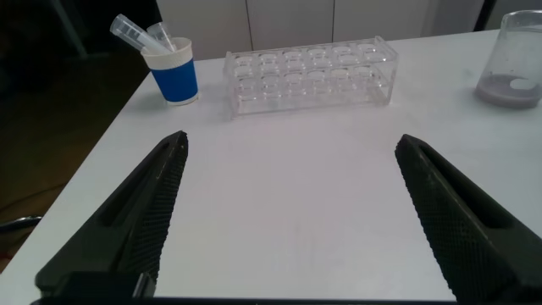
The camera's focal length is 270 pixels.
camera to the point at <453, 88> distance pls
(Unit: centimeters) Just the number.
42.4
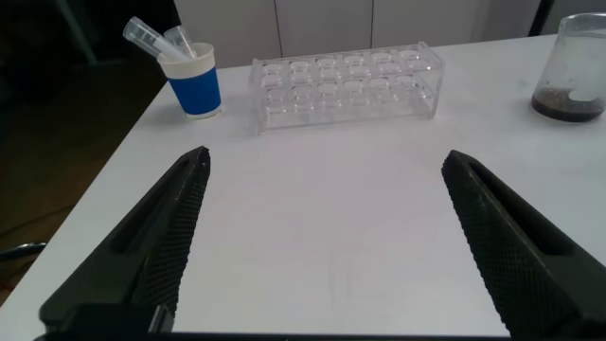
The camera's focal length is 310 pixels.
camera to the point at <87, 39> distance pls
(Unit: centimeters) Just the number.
298.7
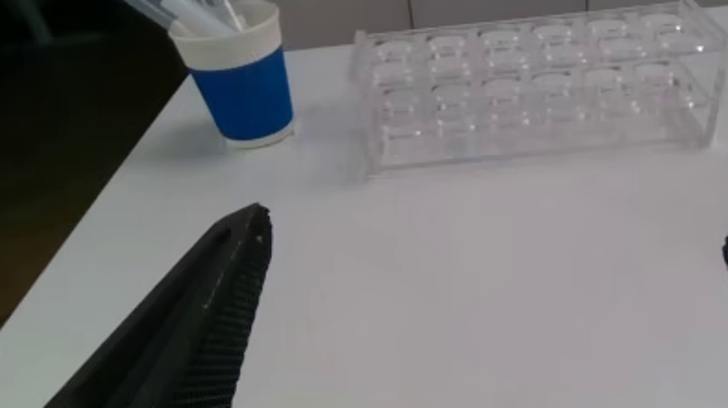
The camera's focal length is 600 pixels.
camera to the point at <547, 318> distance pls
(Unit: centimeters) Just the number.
29.0
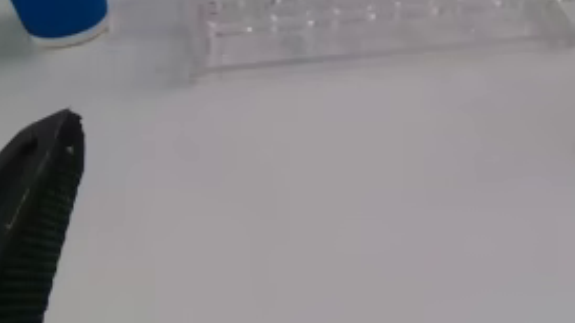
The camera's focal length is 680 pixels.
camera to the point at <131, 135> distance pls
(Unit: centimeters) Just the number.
38.1
